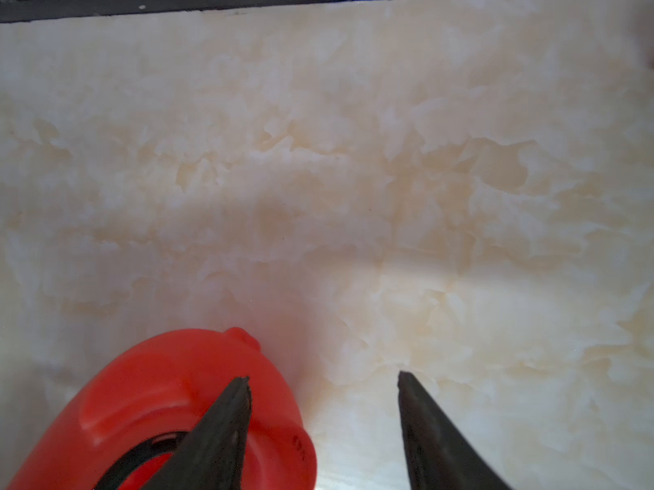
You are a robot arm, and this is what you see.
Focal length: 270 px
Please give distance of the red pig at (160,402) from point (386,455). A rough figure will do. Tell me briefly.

Estimated: 12 cm.

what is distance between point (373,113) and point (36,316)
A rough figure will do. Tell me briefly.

Looks like 28 cm.

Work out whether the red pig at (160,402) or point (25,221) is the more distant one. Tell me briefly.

The more distant is point (25,221).

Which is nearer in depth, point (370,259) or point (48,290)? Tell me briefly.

Should be point (370,259).

